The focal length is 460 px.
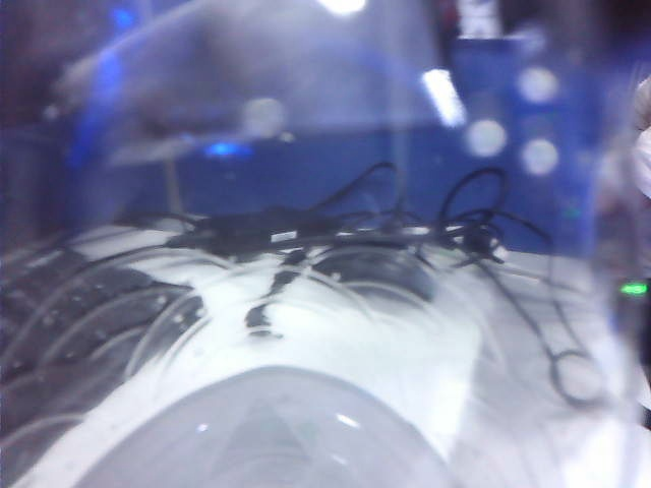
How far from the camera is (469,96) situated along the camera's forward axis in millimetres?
535

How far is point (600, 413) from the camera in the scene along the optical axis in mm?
314

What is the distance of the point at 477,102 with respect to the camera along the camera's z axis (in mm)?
533

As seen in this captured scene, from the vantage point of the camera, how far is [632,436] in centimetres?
29.6

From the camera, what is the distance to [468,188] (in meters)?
0.547

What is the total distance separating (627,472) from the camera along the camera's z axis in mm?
271

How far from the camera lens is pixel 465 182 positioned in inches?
21.56

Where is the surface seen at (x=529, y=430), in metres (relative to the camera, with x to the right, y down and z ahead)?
(0.125, 0.118, 0.296)

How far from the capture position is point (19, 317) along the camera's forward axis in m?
0.280

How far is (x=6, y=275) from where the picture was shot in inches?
12.18
